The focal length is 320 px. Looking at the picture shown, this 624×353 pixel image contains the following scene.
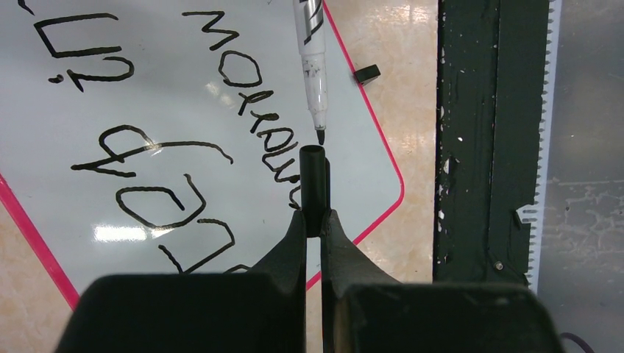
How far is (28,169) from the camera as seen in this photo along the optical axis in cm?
16.9

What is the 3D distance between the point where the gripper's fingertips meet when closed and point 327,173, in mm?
24

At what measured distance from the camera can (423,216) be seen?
39.9 cm

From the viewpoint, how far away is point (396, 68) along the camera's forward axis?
0.37 metres

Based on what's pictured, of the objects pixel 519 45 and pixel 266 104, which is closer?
pixel 266 104

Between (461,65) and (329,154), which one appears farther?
(461,65)

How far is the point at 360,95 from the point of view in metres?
0.34

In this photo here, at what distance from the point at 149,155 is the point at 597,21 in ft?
1.55

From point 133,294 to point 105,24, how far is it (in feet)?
0.77

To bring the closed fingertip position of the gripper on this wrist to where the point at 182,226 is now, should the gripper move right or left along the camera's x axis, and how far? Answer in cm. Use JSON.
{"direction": "left", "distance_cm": 9.1}

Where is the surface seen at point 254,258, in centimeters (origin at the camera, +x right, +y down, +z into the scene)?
(-4.7, 6.1, 23.8)

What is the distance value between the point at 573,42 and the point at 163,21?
0.42 meters

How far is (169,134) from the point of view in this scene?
0.22 m

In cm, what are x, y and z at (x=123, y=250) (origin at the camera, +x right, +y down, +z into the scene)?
(-11.7, 4.4, 18.9)

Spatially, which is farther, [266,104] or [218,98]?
[266,104]

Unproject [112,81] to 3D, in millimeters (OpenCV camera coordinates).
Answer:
(-131, -61, 201)

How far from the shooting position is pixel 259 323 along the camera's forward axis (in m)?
0.03

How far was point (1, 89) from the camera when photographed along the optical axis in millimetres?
168

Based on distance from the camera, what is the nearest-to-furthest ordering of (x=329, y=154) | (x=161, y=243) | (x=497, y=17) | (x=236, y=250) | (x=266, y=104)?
(x=161, y=243), (x=236, y=250), (x=266, y=104), (x=329, y=154), (x=497, y=17)

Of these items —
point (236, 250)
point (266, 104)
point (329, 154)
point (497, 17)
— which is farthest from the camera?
point (497, 17)

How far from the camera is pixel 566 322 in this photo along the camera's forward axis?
411mm

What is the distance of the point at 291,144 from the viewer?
10.88 inches

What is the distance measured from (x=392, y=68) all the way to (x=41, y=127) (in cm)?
32.6

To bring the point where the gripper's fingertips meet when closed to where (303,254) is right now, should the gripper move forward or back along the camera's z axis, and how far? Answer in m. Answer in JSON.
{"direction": "back", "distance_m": 0.057}

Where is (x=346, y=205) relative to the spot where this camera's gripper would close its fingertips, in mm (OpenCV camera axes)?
(27, 8, 154)

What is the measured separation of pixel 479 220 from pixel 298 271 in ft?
1.24
